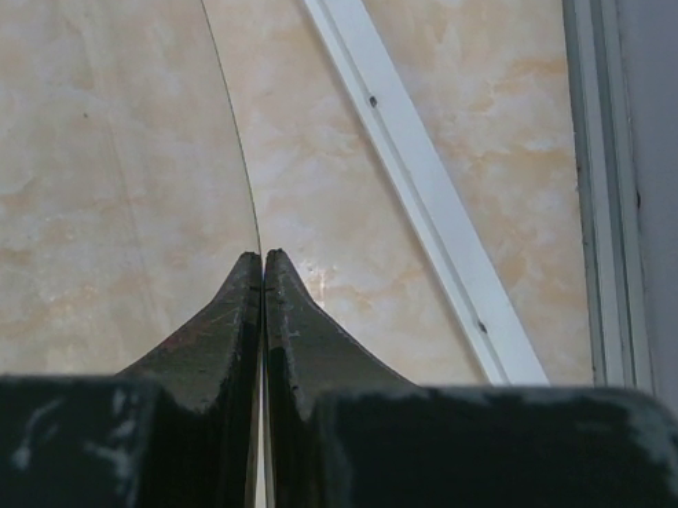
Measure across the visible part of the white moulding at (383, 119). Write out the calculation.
Real span ≈ 2.6 cm
Edge pixels: (364, 129), (412, 105)
Span in the image = √((412 - 364)² + (129 - 105)²) = 54 px
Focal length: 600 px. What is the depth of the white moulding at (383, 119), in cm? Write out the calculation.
Depth = focal length × real span / span in the image = 600 × 2.6 / 54 = 28.9 cm
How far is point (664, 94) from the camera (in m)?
0.352
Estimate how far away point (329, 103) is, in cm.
30.9
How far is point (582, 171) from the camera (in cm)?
32.3
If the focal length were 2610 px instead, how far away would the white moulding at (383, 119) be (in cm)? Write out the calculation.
Depth = focal length × real span / span in the image = 2610 × 2.6 / 54 = 125.7 cm
